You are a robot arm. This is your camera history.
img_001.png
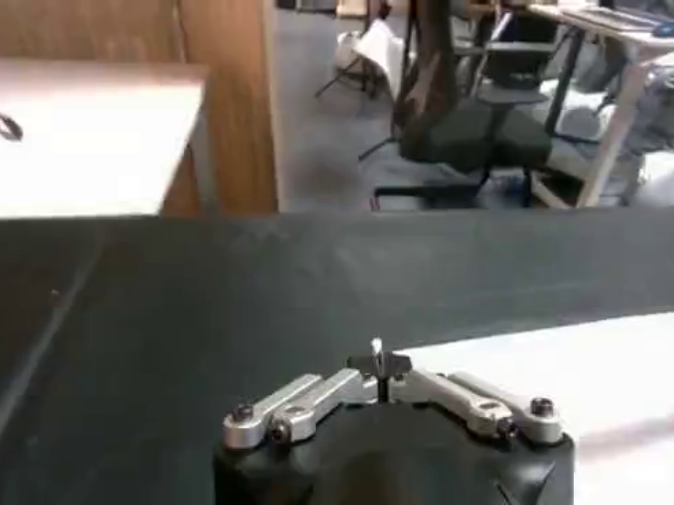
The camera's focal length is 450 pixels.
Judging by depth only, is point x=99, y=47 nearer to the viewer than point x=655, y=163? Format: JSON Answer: {"estimate": true}
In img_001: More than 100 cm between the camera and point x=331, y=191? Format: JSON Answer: {"estimate": true}
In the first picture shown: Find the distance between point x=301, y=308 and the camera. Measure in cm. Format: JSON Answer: {"estimate_cm": 38.5}
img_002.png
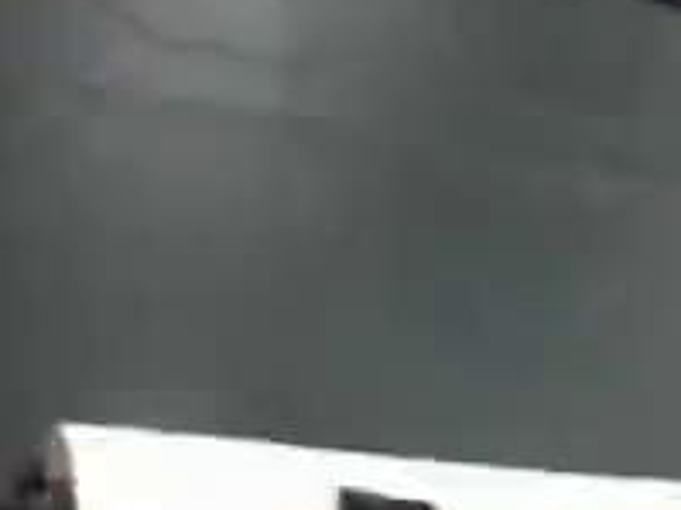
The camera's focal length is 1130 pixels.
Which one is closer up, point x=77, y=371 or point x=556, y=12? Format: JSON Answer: {"estimate": "point x=77, y=371"}
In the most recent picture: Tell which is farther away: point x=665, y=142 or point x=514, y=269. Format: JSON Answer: {"estimate": "point x=665, y=142"}
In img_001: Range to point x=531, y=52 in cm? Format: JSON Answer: {"estimate_cm": 357.2}
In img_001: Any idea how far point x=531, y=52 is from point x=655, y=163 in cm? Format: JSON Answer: {"estimate_cm": 201.3}
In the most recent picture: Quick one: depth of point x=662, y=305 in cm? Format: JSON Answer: {"estimate_cm": 37.6}
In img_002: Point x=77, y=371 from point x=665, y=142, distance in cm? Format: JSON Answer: {"estimate_cm": 27.4}
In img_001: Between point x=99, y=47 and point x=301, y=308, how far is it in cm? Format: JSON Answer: {"estimate_cm": 96.5}
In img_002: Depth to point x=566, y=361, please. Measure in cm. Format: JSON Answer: {"estimate_cm": 33.8}
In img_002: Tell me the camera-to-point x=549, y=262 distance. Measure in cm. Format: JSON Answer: {"estimate_cm": 37.1}
